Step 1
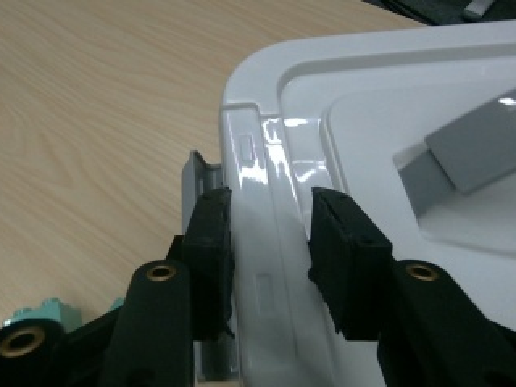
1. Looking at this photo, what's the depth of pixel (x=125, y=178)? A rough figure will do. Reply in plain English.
Pixel (x=125, y=178) has a depth from the camera of 28 centimeters.
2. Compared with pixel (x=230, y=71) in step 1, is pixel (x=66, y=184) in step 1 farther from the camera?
no
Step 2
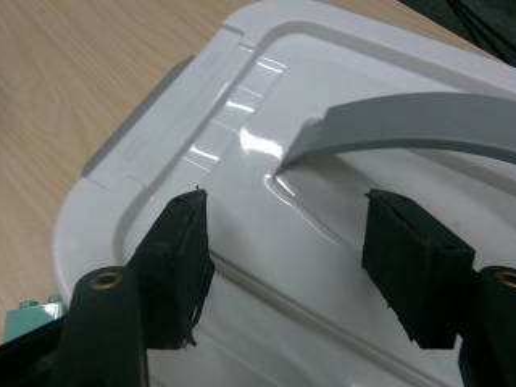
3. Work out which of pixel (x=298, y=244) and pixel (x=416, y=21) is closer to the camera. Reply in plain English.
Checking pixel (x=298, y=244) against pixel (x=416, y=21), the one with less depth is pixel (x=298, y=244).
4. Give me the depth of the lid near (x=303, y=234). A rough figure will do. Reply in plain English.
The camera depth at the lid near (x=303, y=234) is 17 centimeters.
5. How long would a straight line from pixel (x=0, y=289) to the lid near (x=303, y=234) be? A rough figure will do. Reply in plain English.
Straight-line distance, pixel (x=0, y=289) to the lid near (x=303, y=234): 21 centimeters.
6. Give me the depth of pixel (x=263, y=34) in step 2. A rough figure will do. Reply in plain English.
Measured from the camera, pixel (x=263, y=34) in step 2 is 23 centimeters away.
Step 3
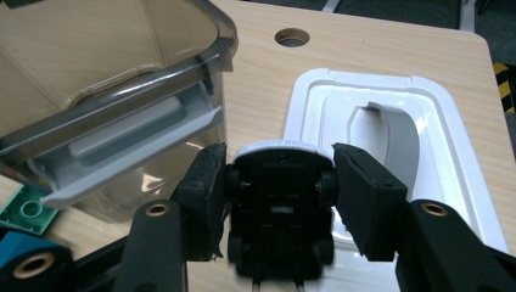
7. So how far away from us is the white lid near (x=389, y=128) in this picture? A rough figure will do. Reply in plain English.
From the lens, the white lid near (x=389, y=128) is about 21 centimeters away.
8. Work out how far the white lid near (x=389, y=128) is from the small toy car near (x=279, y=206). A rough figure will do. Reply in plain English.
In the real scene, the white lid near (x=389, y=128) and the small toy car near (x=279, y=206) are separated by 15 centimeters, point to point.
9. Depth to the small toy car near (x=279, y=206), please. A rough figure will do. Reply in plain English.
The estimated depth of the small toy car near (x=279, y=206) from the camera is 10 centimeters.
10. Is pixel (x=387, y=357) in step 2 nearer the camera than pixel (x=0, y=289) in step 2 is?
yes
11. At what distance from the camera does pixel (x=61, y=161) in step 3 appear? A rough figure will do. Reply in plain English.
The camera depth at pixel (x=61, y=161) in step 3 is 13 centimeters.
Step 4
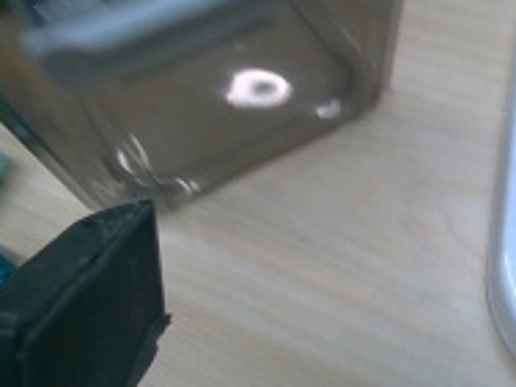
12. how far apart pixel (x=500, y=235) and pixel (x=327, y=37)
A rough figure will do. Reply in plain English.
Taking depth into account, pixel (x=500, y=235) and pixel (x=327, y=37) are 9 centimeters apart.
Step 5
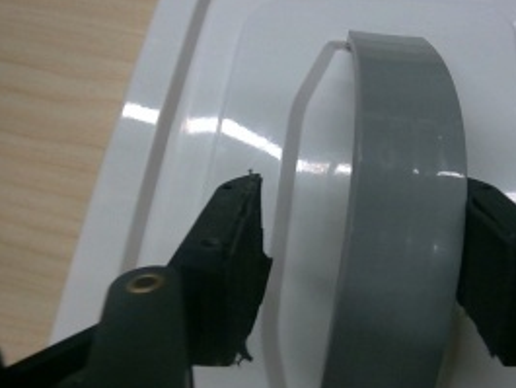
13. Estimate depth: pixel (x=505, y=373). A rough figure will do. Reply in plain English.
The distance between the camera and pixel (x=505, y=373) comes out to 10 centimeters.
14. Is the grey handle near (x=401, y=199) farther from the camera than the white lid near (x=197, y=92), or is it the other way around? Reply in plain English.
Between the grey handle near (x=401, y=199) and the white lid near (x=197, y=92), the one lying at greater depth is the white lid.
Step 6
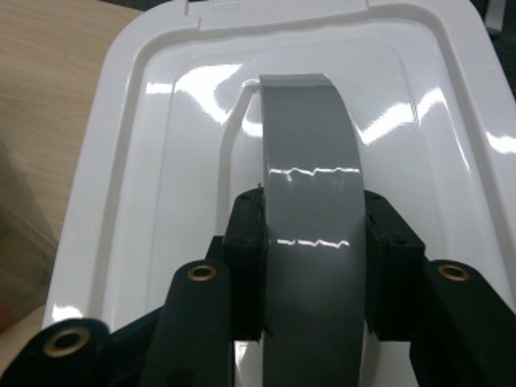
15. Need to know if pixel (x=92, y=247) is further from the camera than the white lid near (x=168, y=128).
no
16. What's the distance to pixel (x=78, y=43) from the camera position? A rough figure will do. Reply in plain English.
The z-distance from the camera to pixel (x=78, y=43) is 40 centimeters.
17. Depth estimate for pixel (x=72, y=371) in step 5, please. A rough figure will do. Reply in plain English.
From the lens, pixel (x=72, y=371) in step 5 is about 7 centimeters away.
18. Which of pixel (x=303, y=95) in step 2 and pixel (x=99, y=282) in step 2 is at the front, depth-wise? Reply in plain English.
Depth-wise, of pixel (x=303, y=95) in step 2 and pixel (x=99, y=282) in step 2, the nearer is pixel (x=99, y=282) in step 2.
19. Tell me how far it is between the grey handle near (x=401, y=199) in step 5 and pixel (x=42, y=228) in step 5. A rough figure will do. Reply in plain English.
The Euclidean distance from the grey handle near (x=401, y=199) in step 5 to pixel (x=42, y=228) in step 5 measures 13 centimeters.
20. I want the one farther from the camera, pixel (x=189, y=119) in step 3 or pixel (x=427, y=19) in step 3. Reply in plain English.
Of pixel (x=189, y=119) in step 3 and pixel (x=427, y=19) in step 3, the more distant from the viewpoint is pixel (x=427, y=19) in step 3.
